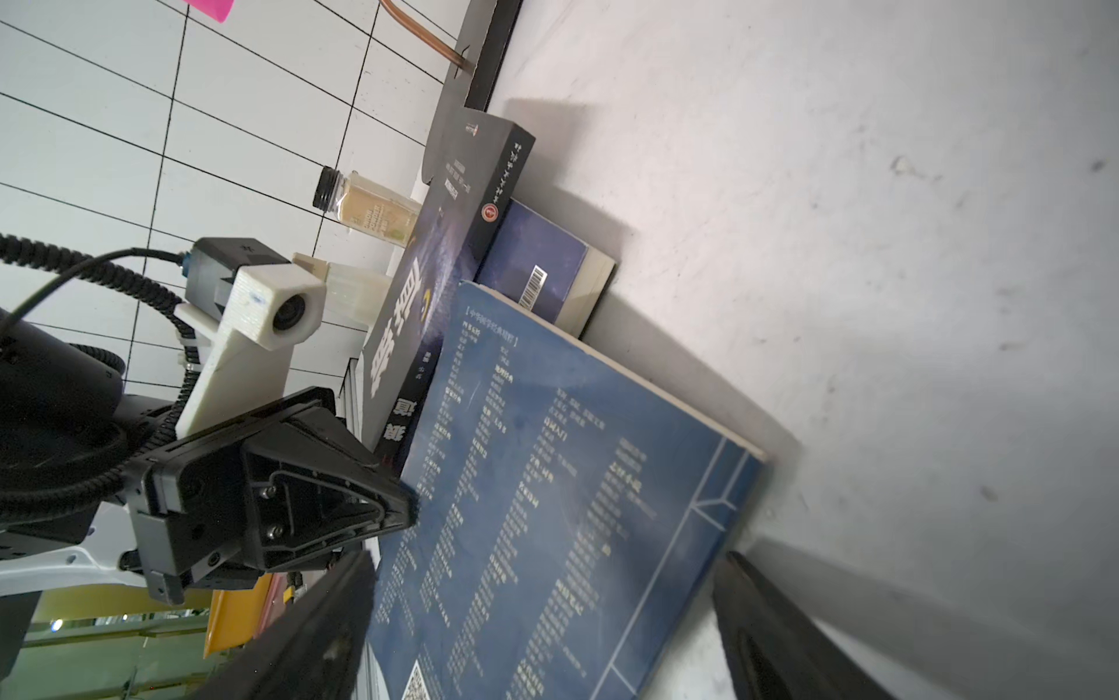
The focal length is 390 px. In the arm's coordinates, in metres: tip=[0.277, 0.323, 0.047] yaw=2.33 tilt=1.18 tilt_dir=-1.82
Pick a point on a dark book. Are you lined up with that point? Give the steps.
Dark book: at (542, 266)
Going straight down, the gripper lands at: (610, 570)
Error right in the image ~ -0.026 m
Error up in the image ~ 0.108 m
Image right, in the arm's axes = (cos(yaw), sin(yaw)) = (cos(2.33), sin(2.33)) = (-0.688, 0.725)
Image up, in the arm's axes = (-sin(yaw), cos(yaw)) = (-0.725, -0.688)
Move = error right * image right + error up * image up = -0.026 * (-0.688, 0.725) + 0.108 * (-0.725, -0.688) = (-0.060, -0.093) m
Goal = tip + move = (0.277, 0.323) + (-0.060, -0.093) = (0.217, 0.230) m
Distance to move = sqrt((-0.060)**2 + (-0.093)**2) = 0.111 m
Lined up (within 0.02 m)? 0.111 >= 0.02, so no
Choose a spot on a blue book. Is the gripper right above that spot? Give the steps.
Blue book: at (580, 487)
Going straight down, the gripper lands at: (610, 570)
Error right in the image ~ -0.007 m
Error up in the image ~ 0.020 m
Image right, in the arm's axes = (cos(yaw), sin(yaw)) = (cos(2.33), sin(2.33)) = (-0.688, 0.725)
Image up, in the arm's axes = (-sin(yaw), cos(yaw)) = (-0.725, -0.688)
Move = error right * image right + error up * image up = -0.007 * (-0.688, 0.725) + 0.020 * (-0.725, -0.688) = (-0.010, -0.019) m
Goal = tip + move = (0.277, 0.323) + (-0.010, -0.019) = (0.267, 0.304) m
Distance to move = sqrt((-0.010)**2 + (-0.019)**2) = 0.021 m
Lined up (within 0.02 m)? 0.021 >= 0.02, so no
